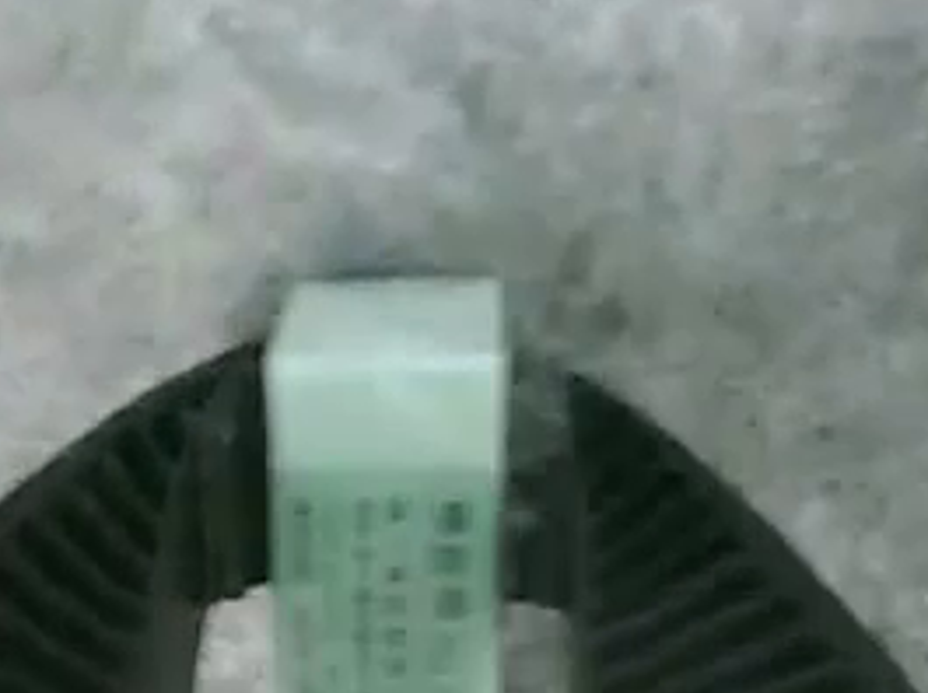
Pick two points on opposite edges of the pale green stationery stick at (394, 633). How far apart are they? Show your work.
Actual size ~ 1.6 cm
Edge pixels: (274, 633), (499, 633)
Apparent size = 499 - 274 = 225 px
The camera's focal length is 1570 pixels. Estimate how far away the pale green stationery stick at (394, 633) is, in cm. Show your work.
Depth = focal length * actual size / apparent size = 1570 * 1.6 / 225 = 11.2 cm
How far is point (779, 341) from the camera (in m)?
0.12
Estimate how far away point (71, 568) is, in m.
0.10
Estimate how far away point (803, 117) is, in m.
0.12
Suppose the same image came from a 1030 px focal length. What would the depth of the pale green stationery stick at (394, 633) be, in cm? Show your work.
Depth = focal length * actual size / apparent size = 1030 * 1.6 / 225 = 7.3 cm
